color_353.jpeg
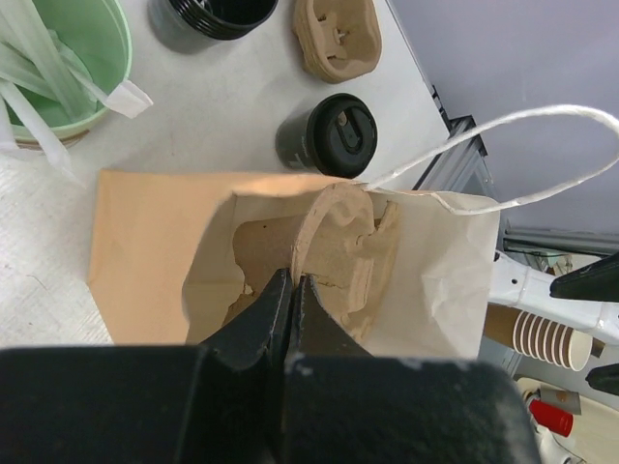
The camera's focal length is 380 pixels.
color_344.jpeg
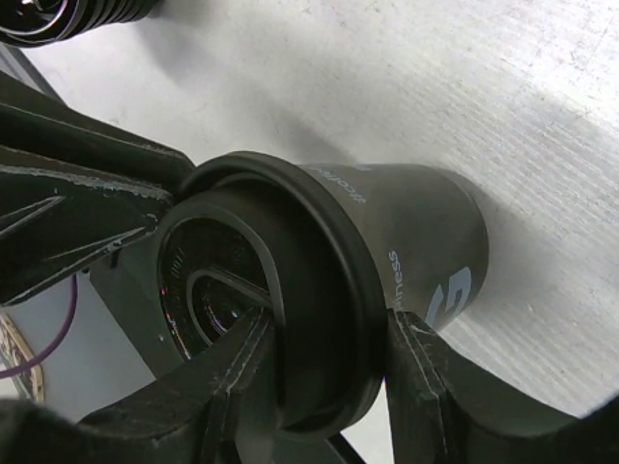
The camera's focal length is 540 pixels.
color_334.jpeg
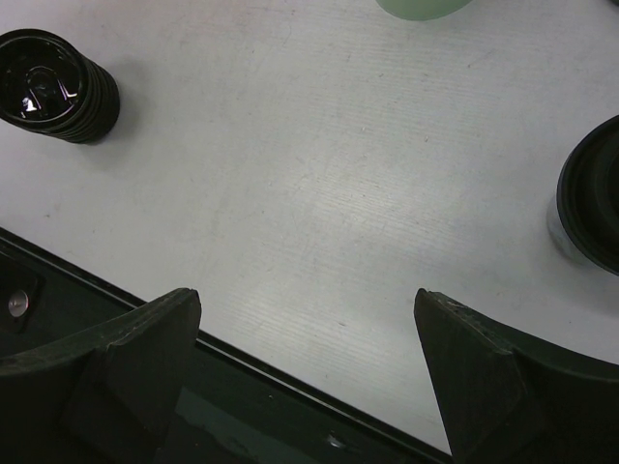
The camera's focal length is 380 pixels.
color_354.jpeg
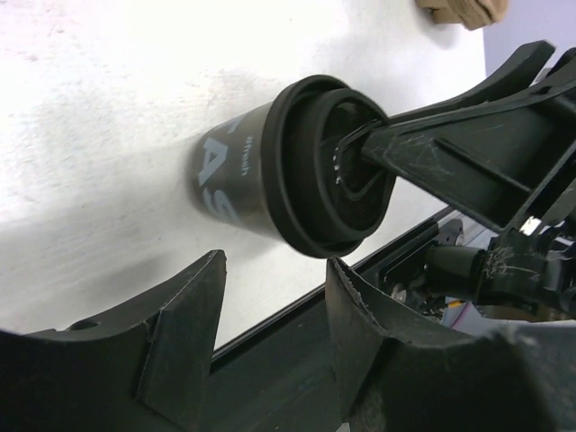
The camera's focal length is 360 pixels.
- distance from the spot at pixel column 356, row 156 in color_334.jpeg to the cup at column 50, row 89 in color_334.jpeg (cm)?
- 29.0 cm.
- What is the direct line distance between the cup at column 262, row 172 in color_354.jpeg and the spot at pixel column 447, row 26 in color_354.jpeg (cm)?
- 43.8 cm.
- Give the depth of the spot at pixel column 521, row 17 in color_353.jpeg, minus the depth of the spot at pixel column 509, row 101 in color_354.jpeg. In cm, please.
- 35.4 cm.
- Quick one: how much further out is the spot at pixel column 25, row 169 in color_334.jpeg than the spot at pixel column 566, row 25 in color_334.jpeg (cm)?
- 17.1 cm.
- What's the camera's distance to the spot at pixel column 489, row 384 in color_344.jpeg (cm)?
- 8.9 cm.
